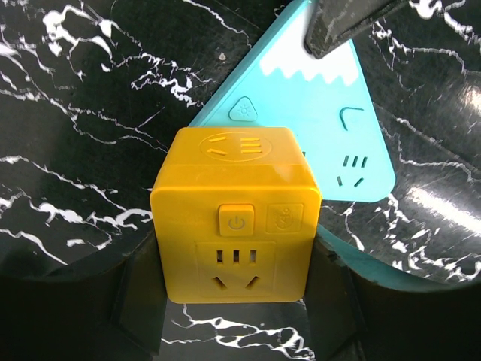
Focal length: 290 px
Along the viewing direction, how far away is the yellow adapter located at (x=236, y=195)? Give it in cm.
9.7
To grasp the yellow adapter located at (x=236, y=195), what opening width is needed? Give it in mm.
57
